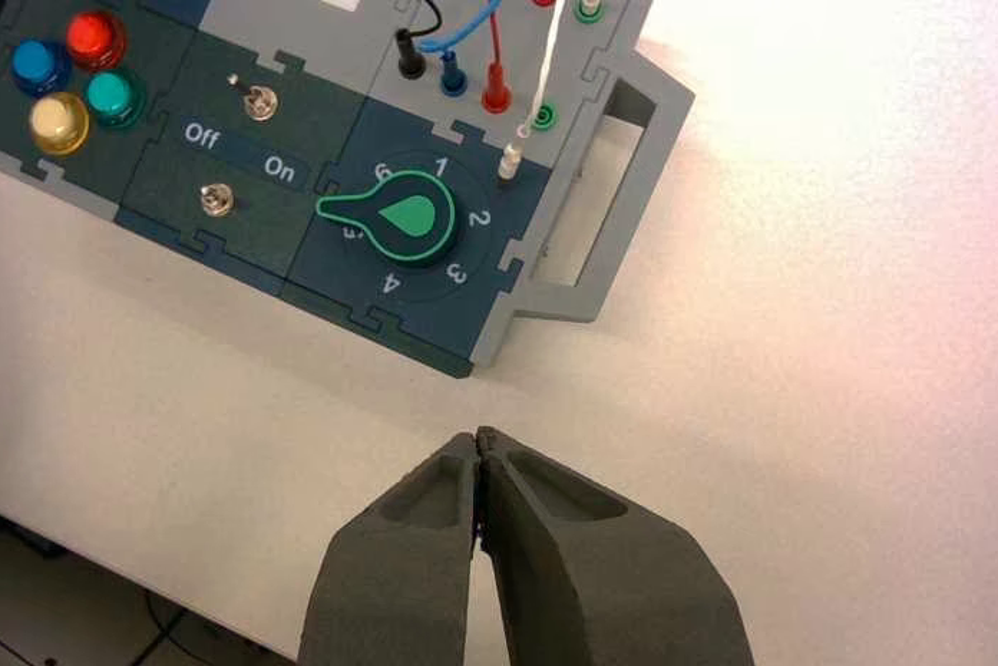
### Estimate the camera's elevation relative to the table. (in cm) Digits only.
38.1

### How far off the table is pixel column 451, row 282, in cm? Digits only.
8.7

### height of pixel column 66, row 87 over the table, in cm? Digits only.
8.6

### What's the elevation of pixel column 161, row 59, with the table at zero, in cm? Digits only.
8.7

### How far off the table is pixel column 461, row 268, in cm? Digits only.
8.7

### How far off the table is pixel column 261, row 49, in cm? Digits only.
8.7

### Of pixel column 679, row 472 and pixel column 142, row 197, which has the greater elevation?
pixel column 142, row 197

